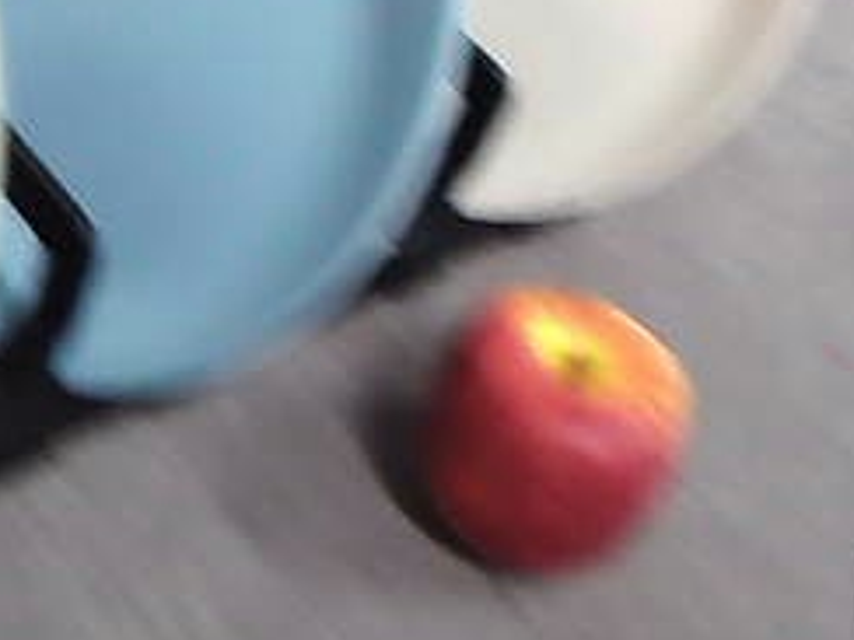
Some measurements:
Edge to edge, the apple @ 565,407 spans 0.07 m.
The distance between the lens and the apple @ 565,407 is 0.42 m.
